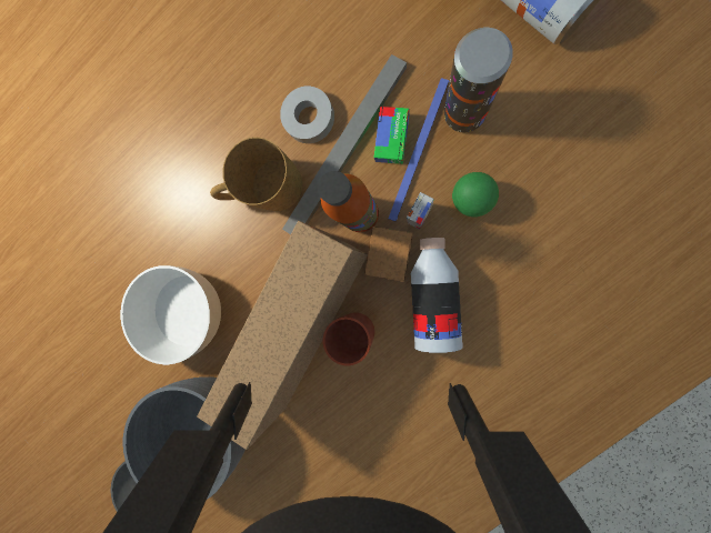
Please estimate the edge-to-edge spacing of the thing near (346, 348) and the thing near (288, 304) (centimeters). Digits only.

0.7

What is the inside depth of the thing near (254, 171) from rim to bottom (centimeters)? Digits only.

7.3

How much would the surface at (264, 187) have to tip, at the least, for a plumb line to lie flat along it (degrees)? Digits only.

90

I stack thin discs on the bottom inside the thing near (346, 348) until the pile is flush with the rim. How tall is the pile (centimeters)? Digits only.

6.4

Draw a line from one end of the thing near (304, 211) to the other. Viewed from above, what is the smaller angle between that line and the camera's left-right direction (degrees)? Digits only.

56

